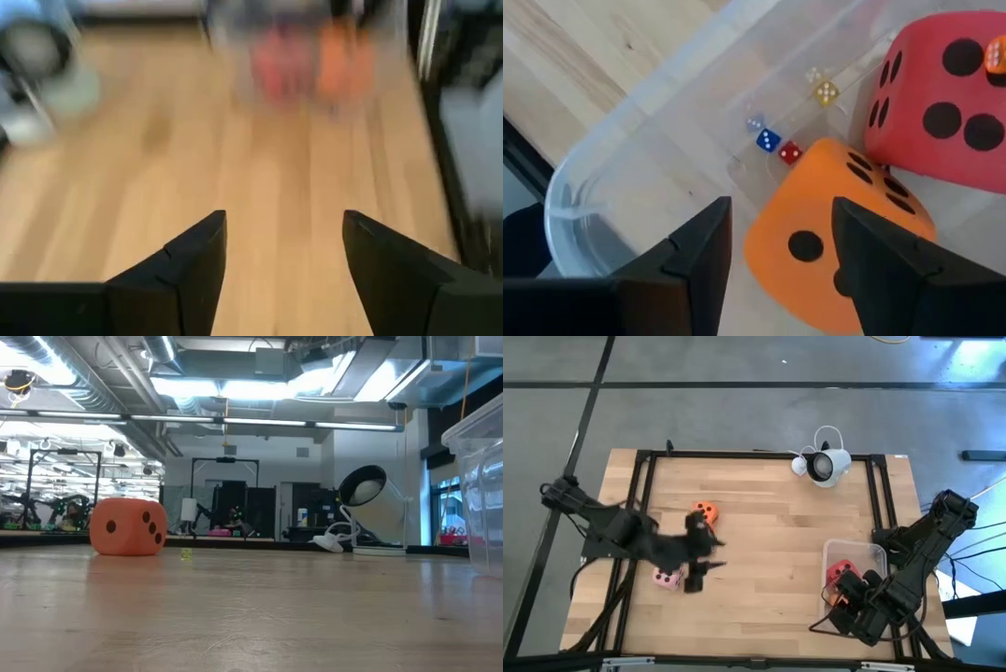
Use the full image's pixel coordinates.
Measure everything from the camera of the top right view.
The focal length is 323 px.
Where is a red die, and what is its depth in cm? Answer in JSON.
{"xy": [980, 104], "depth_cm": 14.3}
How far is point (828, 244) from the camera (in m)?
0.16
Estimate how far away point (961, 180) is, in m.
0.15
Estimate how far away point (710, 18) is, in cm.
24.4
